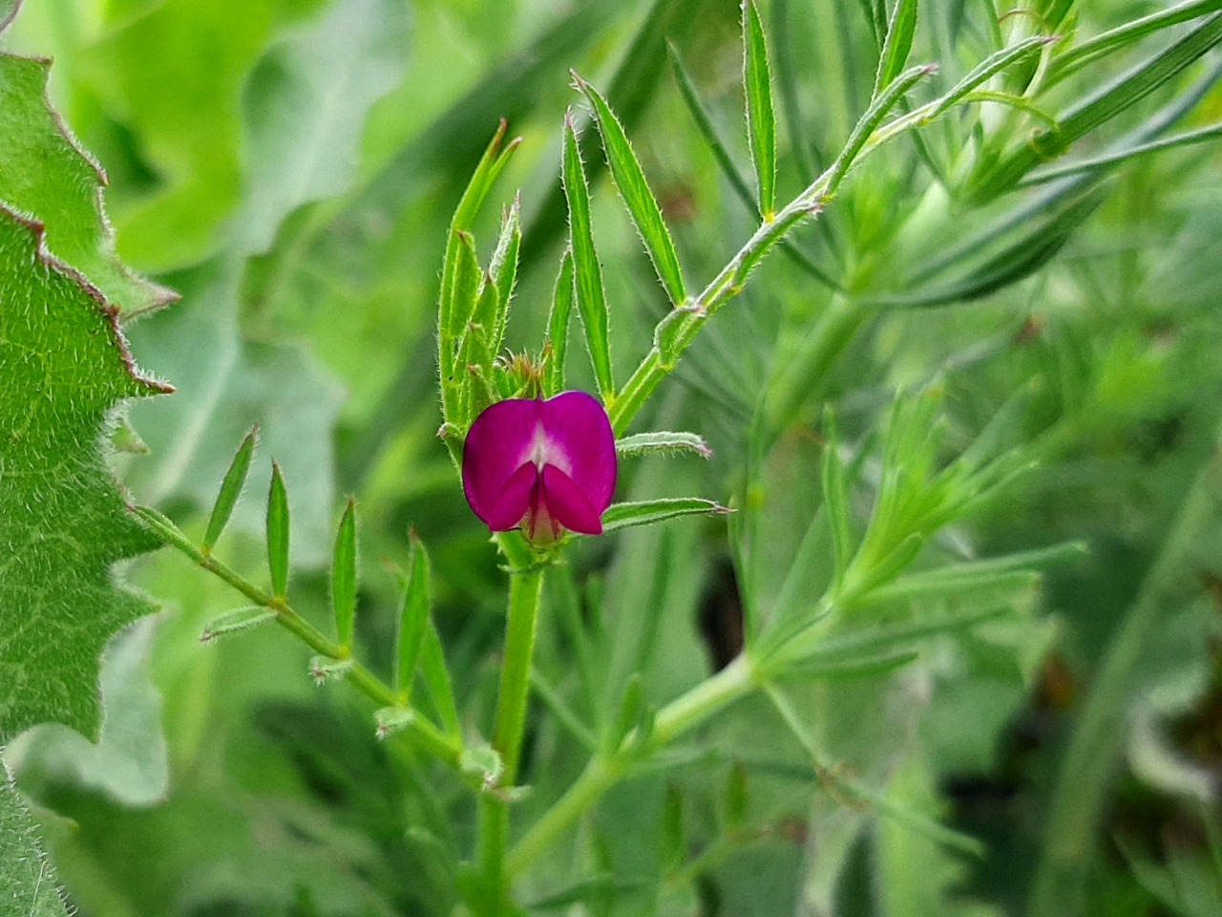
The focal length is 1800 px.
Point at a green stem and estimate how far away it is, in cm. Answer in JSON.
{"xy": [305, 636], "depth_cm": 16.3}
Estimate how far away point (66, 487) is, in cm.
16.4
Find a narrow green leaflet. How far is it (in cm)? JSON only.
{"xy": [459, 270], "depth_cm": 14.6}
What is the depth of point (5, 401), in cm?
16.0
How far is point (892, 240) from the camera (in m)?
0.206
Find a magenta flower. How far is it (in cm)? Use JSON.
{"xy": [540, 466], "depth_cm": 14.4}
